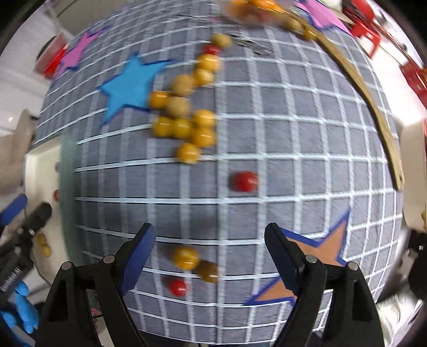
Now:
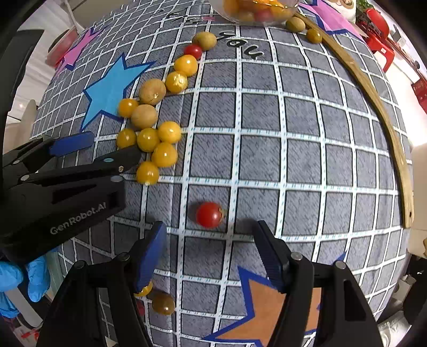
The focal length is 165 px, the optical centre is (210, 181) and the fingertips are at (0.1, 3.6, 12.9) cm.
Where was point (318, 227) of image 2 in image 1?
[326, 186]
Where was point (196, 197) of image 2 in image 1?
[233, 169]
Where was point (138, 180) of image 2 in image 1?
[181, 160]
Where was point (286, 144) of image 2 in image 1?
[296, 124]
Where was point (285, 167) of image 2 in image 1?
[297, 142]
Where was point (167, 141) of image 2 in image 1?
[204, 126]
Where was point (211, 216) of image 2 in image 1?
[248, 183]
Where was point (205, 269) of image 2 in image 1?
[245, 231]
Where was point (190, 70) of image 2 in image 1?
[211, 67]
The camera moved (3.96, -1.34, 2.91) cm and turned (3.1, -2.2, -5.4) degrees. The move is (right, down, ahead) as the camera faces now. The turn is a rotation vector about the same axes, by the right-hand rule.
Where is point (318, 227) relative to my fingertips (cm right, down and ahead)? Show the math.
Match in image 1: (326, 186)
Lens distortion: too large to triangulate
Estimated depth ≈ 11.4 cm
Right of the camera ≈ 9.2 cm
Down from the camera ≈ 3.9 cm
Offset = (right, down, depth) − fingertips = (9.2, 3.9, 11.4) − (0.1, 3.6, 12.9) = (9.1, 0.3, -1.5) cm
Between the fingers? no
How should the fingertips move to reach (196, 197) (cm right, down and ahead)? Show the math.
Match in image 1: (233, 169)
Lens distortion: small
Without the rotation = (233, 169) rotated by (-3.1, 2.2, 5.4) degrees = (240, 180)
Shift in x = 240 − 196 = 44 px
Pixels from centre = 240 − 210 = 30 px
Depth = (focal length × move right − pixels from centre × move ahead) / shift = (165 × 3.96 − 30 × 2.91) / 44 = (653.4 − 87.3) / 44 = 566.1 / 44 = 12.9 cm
Right of the camera = (x − centre x) × depth / focal length = (196 − 210) × 12.9 / 165 = -1.1 cm
Down from the camera = (y − centre y) × depth / focal length = (197 − 181) × 12.9 / 165 = 1.3 cm
Offset = (right, down, depth) − fingertips = (-1.1, 1.3, 12.9) − (0.1, 3.6, 12.9) = (-1.2, -2.3, 0.0) cm
Between the fingers? no
